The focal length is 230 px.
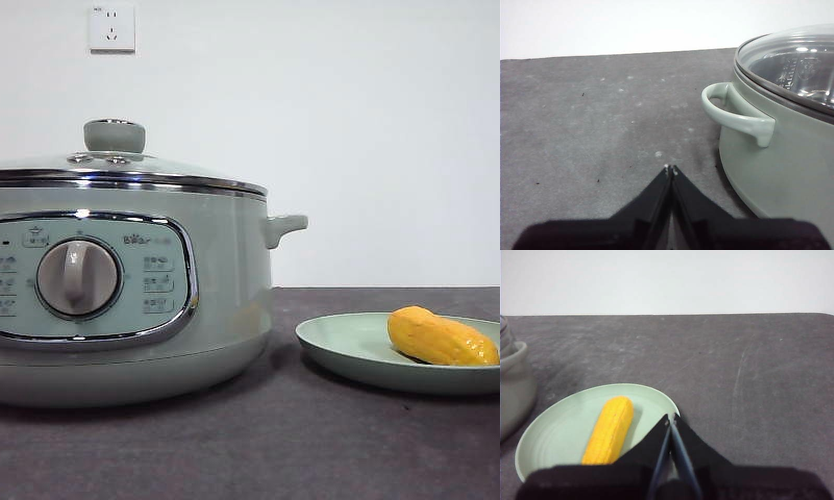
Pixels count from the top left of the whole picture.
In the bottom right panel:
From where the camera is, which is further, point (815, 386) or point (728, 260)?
point (728, 260)

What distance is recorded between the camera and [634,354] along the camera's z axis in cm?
54.2

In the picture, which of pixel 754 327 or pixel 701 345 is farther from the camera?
pixel 754 327

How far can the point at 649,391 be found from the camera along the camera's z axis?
37.3 centimetres

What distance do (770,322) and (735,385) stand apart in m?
0.352

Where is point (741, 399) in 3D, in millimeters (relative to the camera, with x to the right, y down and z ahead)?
(112, 40, 377)

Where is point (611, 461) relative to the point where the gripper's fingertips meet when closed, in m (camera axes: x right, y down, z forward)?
(-0.064, 0.069, 0.123)

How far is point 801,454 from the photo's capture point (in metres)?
0.281

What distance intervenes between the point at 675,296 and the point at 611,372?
0.403 metres

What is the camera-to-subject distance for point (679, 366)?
1.583ft

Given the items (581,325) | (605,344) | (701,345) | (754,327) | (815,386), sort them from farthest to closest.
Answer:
1. (581,325)
2. (754,327)
3. (605,344)
4. (701,345)
5. (815,386)

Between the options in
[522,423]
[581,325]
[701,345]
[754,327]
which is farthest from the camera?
[581,325]

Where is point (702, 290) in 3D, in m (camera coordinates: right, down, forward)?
(0.097, -0.263, 0.741)

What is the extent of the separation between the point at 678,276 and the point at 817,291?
16.20 inches

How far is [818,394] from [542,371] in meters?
0.523

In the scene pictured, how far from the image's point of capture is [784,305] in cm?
72.7

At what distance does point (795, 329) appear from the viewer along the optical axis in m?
0.612

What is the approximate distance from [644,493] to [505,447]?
0.342 metres

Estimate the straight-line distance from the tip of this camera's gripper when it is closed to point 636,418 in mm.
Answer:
224

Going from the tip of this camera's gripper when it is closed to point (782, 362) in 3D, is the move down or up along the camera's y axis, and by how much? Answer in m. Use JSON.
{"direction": "up", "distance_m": 0.050}

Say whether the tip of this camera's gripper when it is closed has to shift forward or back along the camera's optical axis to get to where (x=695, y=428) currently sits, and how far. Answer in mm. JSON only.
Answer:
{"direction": "forward", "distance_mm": 193}

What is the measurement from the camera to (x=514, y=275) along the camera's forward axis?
2.647ft

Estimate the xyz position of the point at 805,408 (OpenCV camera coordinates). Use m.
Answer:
(0.198, 0.052, 0.348)

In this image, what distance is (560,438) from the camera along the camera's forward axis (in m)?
0.320

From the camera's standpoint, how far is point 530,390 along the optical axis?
0.346 meters

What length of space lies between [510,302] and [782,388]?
3.146 feet
